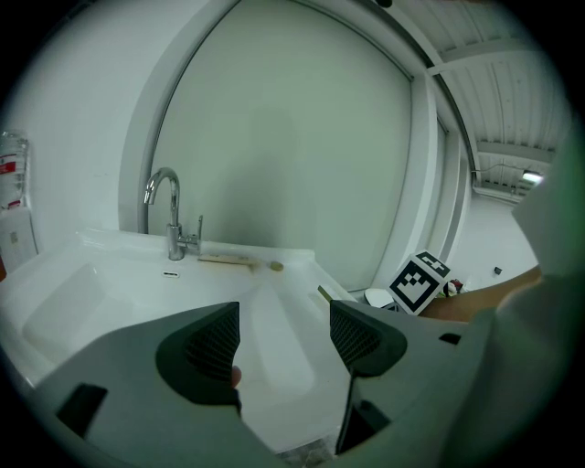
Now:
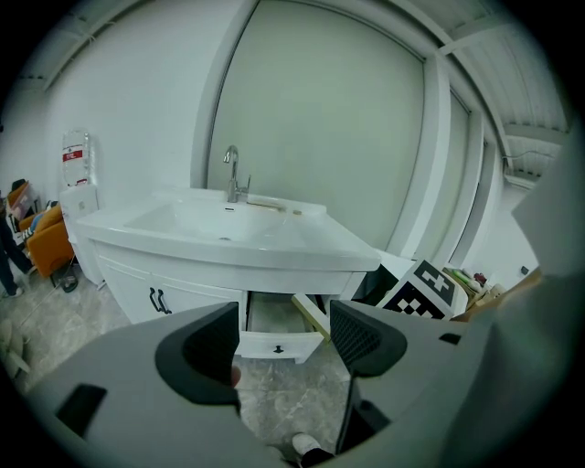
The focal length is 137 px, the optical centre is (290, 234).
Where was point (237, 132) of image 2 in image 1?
[188, 143]
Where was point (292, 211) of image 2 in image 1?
[270, 265]
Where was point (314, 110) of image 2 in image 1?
[298, 119]
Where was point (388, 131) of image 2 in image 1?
[380, 151]
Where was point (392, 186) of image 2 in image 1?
[381, 214]
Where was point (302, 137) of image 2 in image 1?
[280, 155]
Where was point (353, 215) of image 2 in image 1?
[340, 251]
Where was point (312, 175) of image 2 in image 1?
[292, 207]
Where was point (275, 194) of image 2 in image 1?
[243, 233]
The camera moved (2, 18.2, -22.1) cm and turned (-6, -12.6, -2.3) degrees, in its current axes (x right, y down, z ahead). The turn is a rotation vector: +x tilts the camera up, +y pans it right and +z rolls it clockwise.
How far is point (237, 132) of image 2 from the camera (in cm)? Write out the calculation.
In image 1: (188, 143)
Lens distortion: too large to triangulate
Depth by eye ≈ 67.2 cm
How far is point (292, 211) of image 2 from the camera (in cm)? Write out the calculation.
In image 1: (270, 265)
Lens distortion: small
Without the rotation = (270, 265) rotated by (6, 12.6, 2.3) degrees = (299, 250)
Shift in y = 250 − 211 = 39 px
Pixels from centre = 250 − 234 = 16 px
Depth = (focal length × move down − pixels from centre × move ahead) / shift = (137 × 18.2 − 16 × (-22.1)) / 39 = (2493.4 − (-353.6)) / 39 = 2847 / 39 = 73.0 cm
